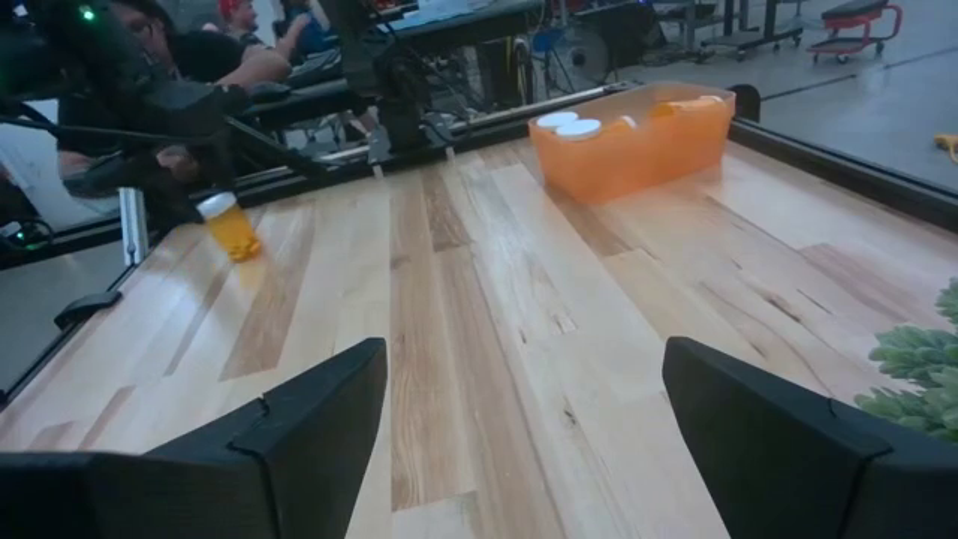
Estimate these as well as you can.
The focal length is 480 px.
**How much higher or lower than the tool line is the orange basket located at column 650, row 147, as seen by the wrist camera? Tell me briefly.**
3 millimeters up in the wrist view.

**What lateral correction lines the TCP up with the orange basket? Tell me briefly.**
It's 158 millimeters to the right.

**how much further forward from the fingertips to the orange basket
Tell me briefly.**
Around 399 millimeters to go.

